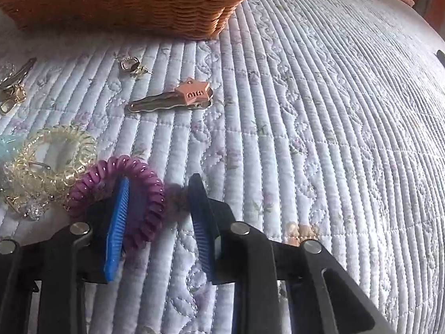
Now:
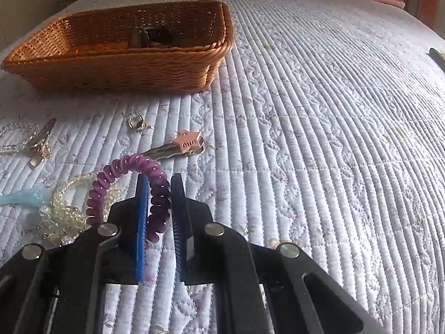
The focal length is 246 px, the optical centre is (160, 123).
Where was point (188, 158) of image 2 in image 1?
[191, 112]
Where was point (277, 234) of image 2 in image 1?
[296, 217]
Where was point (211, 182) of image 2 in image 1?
[220, 144]
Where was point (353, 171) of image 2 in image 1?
[373, 154]
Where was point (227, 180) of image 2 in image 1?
[239, 144]
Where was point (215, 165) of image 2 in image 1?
[224, 123]
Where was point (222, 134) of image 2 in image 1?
[232, 89]
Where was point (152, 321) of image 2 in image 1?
[140, 321]
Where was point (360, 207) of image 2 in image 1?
[378, 195]
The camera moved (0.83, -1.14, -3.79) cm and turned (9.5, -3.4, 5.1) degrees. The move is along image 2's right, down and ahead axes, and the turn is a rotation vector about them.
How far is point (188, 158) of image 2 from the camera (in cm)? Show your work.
In image 1: (191, 112)
Lens distortion: small
Without the rotation = (191, 112) rotated by (-9.5, 3.4, -5.1) degrees = (207, 150)
Shift in x = 207 - 188 = 19 px
Pixels from centre = 207 - 160 = 47 px
Depth = (focal length · move right - pixels from centre · move ahead) / shift = (246 · 0.83 - 47 · (-3.79)) / 19 = (204.18 - (-178.13)) / 19 = 382.31 / 19 = 20.1 cm
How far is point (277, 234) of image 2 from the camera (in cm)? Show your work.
In image 1: (296, 217)
Lens distortion: too large to triangulate
Depth ≈ 13.5 cm
